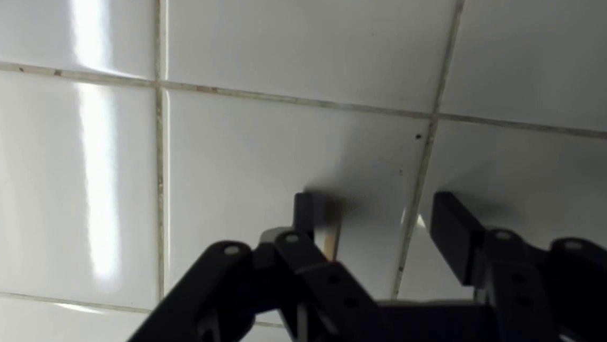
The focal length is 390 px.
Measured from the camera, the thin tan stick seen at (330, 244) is 17.5 cm away.
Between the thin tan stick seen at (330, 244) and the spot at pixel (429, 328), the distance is 8.8 cm.
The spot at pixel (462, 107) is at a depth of 15.4 cm.
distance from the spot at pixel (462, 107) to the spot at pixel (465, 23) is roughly 3.1 cm
